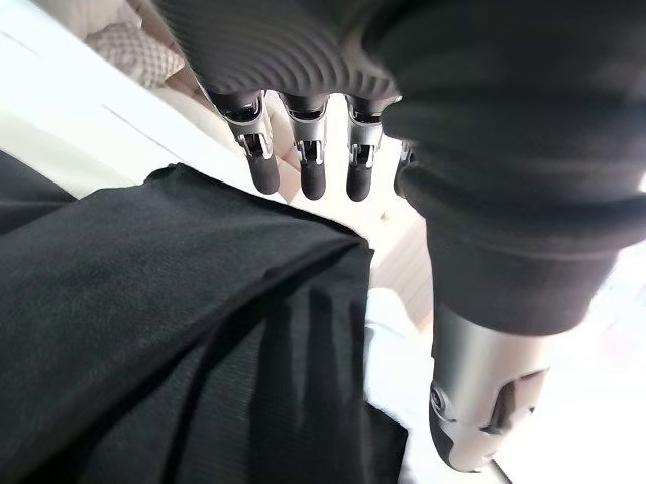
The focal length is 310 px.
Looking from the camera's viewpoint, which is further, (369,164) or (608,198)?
(369,164)

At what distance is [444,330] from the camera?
0.237 ft

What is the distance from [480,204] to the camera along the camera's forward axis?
5.5 centimetres

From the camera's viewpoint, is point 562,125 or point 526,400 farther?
point 526,400

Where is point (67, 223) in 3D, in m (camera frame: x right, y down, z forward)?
(-0.136, -0.020, 0.159)

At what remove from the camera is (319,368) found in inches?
5.06

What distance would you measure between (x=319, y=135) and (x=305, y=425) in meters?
0.124

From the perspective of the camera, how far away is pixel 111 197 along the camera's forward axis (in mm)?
188

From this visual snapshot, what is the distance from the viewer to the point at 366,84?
0.078m

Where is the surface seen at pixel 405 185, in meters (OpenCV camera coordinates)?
(0.016, -0.017, 0.069)

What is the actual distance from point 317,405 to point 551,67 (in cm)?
11.7

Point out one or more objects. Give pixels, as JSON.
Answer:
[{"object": "black cloth", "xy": [182, 332]}]

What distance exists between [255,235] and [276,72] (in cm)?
9.4

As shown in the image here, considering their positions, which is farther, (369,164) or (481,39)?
(369,164)

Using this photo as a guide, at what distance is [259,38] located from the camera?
0.219ft

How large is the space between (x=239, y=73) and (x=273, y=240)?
0.090m

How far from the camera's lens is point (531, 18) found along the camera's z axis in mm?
38

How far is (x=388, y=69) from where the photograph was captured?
0.200 feet
